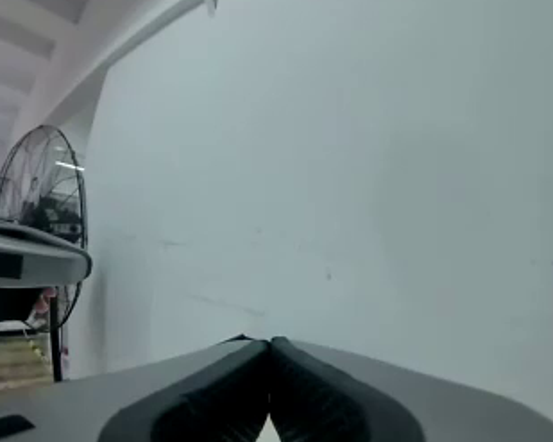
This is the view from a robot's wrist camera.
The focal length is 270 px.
* **the spot at 290,167 depth (from camera):** 749mm
* **the spot at 500,323 distance from lens:** 447mm
* **the spot at 459,219-to-spot at 140,90 depth gap:** 790mm
* **the spot at 81,51 / the spot at 140,90 distance:** 1840mm
* **the spot at 131,95 depth estimate:** 1356mm
